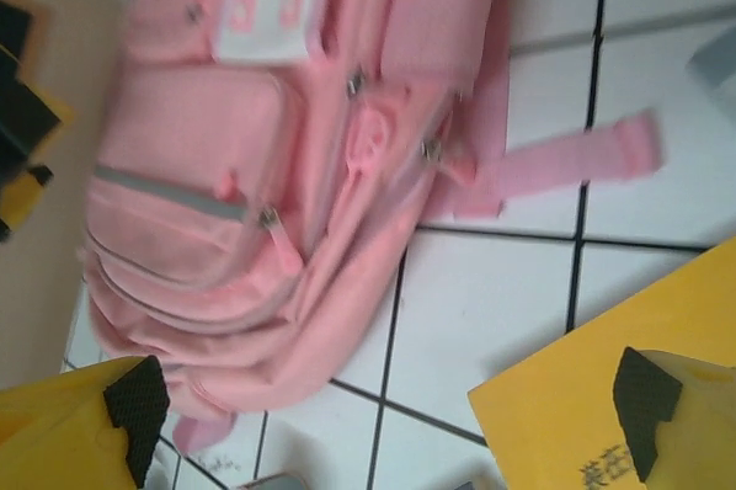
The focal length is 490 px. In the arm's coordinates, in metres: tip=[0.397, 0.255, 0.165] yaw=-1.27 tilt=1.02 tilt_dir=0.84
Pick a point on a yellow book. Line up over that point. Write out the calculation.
Yellow book: at (574, 398)
Going straight down, the gripper lands at: (622, 373)
Offset right in the image ≈ -0.017 m
Offset up in the image ≈ -0.008 m
Image right, in the arm's axes = (cos(yaw), sin(yaw)) = (cos(-1.27), sin(-1.27)) = (0.296, -0.955)
Image up, in the arm's axes = (-sin(yaw), cos(yaw)) = (0.955, 0.296)
Move = offset right · image right + offset up · image up = -0.017 · (0.296, -0.955) + (-0.008) · (0.955, 0.296) = (-0.013, 0.014) m
Target = tip + move = (0.397, 0.255) + (-0.013, 0.014) = (0.384, 0.269) m
Length of the move = √((-0.013)² + 0.014²) = 0.019 m
Lined up before the move (within 0.02 m)? 0.019 < 0.02, so yes
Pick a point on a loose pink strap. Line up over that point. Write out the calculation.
Loose pink strap: at (577, 160)
Going straight down, the gripper lands at: (622, 373)
Offset right in the image ≈ -0.002 m
Offset up in the image ≈ 0.095 m
Image right, in the arm's axes = (cos(yaw), sin(yaw)) = (cos(-1.27), sin(-1.27)) = (0.296, -0.955)
Image up, in the arm's axes = (-sin(yaw), cos(yaw)) = (0.955, 0.296)
Move = offset right · image right + offset up · image up = -0.002 · (0.296, -0.955) + 0.095 · (0.955, 0.296) = (0.090, 0.030) m
Target = tip + move = (0.397, 0.255) + (0.090, 0.030) = (0.487, 0.285) m
Length of the move = √(0.090² + 0.030²) = 0.095 m
Lined up before the move (within 0.02 m)? 0.095 ≥ 0.02, so no
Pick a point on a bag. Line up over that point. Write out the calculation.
Bag: at (255, 144)
Going straight down, the gripper lands at: (622, 373)
Offset right in the image ≈ -0.162 m
Offset up in the image ≈ 0.133 m
Image right, in the arm's axes = (cos(yaw), sin(yaw)) = (cos(-1.27), sin(-1.27)) = (0.296, -0.955)
Image up, in the arm's axes = (-sin(yaw), cos(yaw)) = (0.955, 0.296)
Move = offset right · image right + offset up · image up = -0.162 · (0.296, -0.955) + 0.133 · (0.955, 0.296) = (0.079, 0.194) m
Target = tip + move = (0.397, 0.255) + (0.079, 0.194) = (0.476, 0.449) m
Length of the move = √(0.079² + 0.194²) = 0.209 m
Lined up before the move (within 0.02 m)? 0.209 ≥ 0.02, so no
